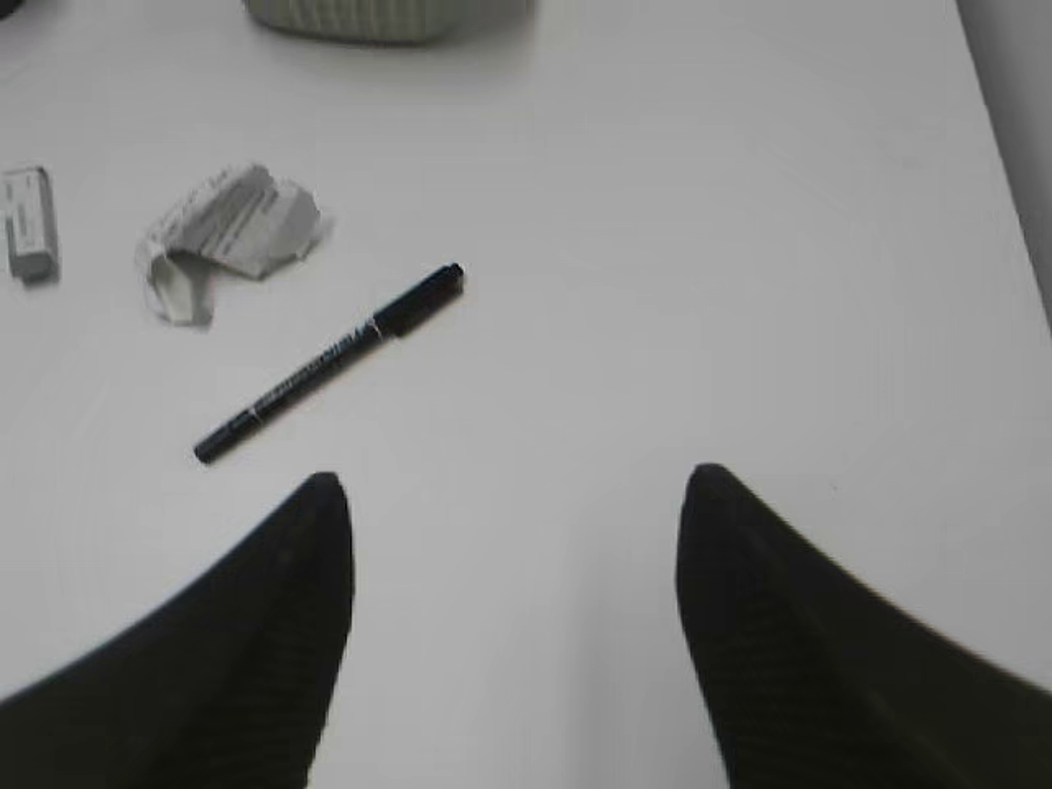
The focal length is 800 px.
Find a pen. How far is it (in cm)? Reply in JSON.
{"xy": [331, 364], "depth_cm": 34.8}
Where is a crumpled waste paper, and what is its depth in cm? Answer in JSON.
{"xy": [222, 227], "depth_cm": 35.1}
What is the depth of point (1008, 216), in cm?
42.0
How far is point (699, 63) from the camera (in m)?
0.448
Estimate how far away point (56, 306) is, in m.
0.357
